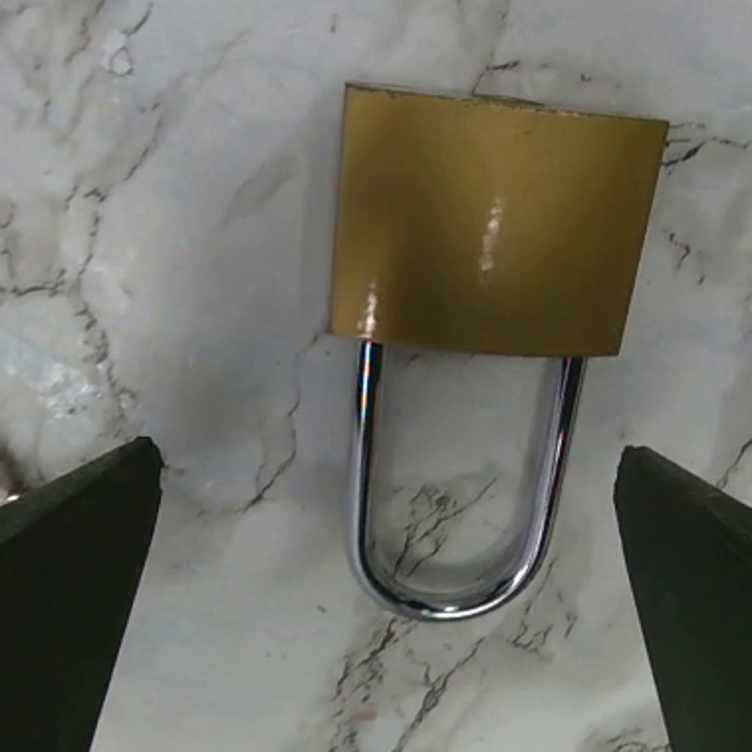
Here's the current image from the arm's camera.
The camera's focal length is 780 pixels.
Which side of the image, right or left, is farther from the brass padlock?
Left
Of the two upright gridlines in a rule-of-thirds overlay, which one, left or right, is closer to the brass padlock?
Right
